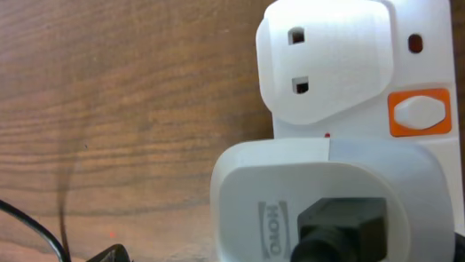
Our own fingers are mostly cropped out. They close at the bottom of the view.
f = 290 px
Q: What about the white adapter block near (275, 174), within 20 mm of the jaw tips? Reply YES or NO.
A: NO
